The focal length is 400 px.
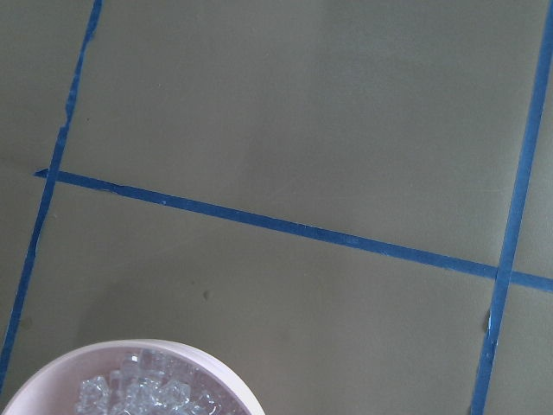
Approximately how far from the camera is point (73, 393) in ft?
1.01

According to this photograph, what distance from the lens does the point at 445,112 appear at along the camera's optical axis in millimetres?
334

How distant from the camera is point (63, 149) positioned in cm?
37.5

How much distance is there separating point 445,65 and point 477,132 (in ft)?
0.21

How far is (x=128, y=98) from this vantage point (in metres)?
0.37

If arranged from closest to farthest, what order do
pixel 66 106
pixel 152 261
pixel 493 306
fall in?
pixel 493 306
pixel 152 261
pixel 66 106

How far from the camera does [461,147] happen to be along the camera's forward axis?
1.084 ft

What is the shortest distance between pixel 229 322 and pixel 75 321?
142mm

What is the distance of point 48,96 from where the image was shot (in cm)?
38.1

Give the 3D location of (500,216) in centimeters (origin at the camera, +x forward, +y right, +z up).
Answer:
(32.2, 18.0, -0.8)

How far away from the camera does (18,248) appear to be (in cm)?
37.2

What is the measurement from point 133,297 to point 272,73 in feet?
0.77

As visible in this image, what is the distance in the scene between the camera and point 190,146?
1.180 feet

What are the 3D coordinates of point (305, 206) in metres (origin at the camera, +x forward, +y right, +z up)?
(0.343, 0.024, 0.000)

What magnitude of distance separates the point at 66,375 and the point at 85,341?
0.07 metres

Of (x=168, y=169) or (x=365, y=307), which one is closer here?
(x=365, y=307)

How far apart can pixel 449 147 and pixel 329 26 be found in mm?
148

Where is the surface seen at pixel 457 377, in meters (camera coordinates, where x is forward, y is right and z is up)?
(0.316, 0.143, -0.136)

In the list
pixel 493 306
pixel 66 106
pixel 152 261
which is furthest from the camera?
pixel 66 106

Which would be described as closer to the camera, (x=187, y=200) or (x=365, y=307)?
(x=365, y=307)

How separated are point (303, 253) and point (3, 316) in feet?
0.94

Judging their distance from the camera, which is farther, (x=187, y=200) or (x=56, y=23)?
(x=56, y=23)

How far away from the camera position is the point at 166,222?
35.7 cm
